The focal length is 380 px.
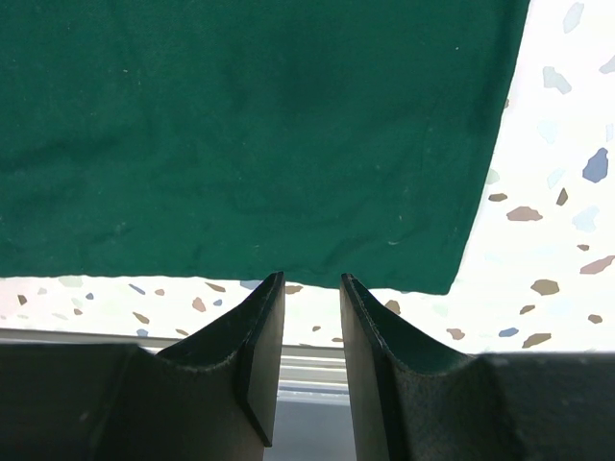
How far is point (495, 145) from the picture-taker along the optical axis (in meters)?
0.201

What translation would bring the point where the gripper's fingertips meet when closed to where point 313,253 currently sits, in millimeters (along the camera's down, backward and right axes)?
(-6, -112, 0)

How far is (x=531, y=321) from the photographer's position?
295 millimetres

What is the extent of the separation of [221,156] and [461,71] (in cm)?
13.3

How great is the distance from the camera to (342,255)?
0.847ft

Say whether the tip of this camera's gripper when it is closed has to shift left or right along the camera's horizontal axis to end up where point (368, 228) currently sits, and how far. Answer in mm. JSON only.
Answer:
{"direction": "right", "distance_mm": 35}

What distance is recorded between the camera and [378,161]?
21.0 cm

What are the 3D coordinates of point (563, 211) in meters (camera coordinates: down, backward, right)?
(-0.015, -0.225, 0.149)

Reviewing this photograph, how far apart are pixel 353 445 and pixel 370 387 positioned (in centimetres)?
48.6

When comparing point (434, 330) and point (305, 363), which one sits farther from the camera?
point (305, 363)

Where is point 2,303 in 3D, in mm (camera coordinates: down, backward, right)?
(65, -358, -300)

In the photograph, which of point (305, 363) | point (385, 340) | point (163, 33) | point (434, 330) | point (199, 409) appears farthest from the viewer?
point (305, 363)

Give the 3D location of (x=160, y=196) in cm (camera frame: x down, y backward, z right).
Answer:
(-2.5, -23.7, -9.7)

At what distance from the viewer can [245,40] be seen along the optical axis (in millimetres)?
177

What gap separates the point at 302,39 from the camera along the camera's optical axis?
17.4 centimetres

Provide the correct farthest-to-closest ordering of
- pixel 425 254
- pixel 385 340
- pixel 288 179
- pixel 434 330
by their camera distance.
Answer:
pixel 434 330 → pixel 425 254 → pixel 288 179 → pixel 385 340

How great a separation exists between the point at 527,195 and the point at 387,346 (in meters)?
0.185

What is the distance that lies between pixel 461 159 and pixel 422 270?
0.083 meters

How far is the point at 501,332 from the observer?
12.14 inches

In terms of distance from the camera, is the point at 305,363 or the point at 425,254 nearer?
the point at 425,254

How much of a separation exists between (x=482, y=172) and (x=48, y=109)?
0.797 feet

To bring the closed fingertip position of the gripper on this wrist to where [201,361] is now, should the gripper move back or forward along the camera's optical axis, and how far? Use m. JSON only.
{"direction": "back", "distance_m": 0.083}

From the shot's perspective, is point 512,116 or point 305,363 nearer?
point 512,116

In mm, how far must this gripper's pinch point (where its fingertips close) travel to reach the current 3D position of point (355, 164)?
90

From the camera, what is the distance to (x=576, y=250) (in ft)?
0.798

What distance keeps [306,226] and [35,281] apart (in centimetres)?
25.8

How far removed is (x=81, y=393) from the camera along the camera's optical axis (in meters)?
0.031
